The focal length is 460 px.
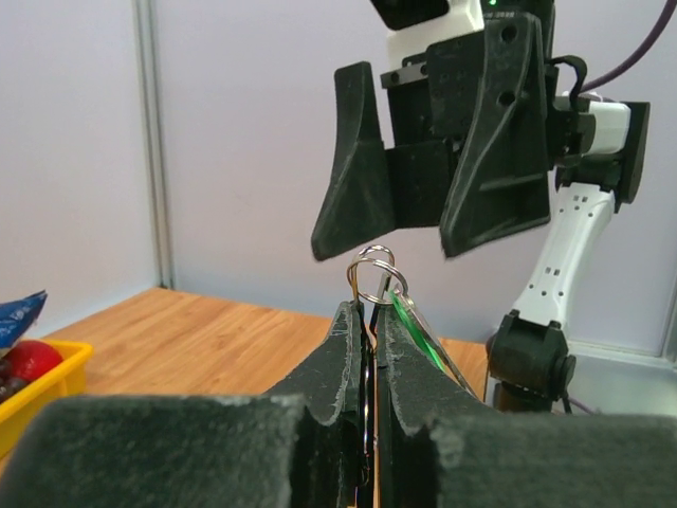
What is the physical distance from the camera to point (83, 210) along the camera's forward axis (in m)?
0.859

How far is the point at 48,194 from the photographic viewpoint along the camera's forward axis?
79.3cm

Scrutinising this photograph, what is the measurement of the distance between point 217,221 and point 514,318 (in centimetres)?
68.2

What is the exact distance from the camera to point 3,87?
28.00 inches

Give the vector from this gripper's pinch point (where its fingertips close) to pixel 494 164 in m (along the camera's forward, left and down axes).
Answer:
(0.055, -0.061, -0.060)

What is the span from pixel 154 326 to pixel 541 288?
0.648 meters

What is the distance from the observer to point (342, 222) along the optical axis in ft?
0.775

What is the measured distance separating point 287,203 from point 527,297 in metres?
0.543

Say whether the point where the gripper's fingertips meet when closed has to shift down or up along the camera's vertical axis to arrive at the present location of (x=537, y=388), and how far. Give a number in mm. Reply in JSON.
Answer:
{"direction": "down", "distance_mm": 127}

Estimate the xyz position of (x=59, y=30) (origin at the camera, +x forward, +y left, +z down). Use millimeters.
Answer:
(779, 454, -366)

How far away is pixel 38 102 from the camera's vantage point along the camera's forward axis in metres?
0.761

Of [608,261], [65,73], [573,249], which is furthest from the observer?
[65,73]

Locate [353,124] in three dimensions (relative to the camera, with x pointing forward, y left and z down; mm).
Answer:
(255, -9, -72)

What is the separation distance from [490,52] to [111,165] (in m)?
0.863

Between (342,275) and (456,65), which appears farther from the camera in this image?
(342,275)

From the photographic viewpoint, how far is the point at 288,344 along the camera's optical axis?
0.771m

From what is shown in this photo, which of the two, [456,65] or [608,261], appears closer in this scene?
[456,65]

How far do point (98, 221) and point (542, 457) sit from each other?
0.984 metres

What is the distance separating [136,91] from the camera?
942 millimetres

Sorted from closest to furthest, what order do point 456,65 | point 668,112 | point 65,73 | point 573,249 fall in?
point 456,65
point 573,249
point 668,112
point 65,73

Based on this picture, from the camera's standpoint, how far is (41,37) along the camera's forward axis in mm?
754

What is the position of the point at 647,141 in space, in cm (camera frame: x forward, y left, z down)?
(67.2, -48.0, -17.6)

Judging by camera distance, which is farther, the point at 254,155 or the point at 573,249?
the point at 254,155

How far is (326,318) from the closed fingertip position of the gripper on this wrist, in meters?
0.736

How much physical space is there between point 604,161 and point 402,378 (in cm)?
55.7

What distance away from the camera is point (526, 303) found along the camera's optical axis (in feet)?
1.673

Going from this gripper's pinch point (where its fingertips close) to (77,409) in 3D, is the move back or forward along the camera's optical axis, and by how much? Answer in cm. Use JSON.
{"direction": "back", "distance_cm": 11.3}
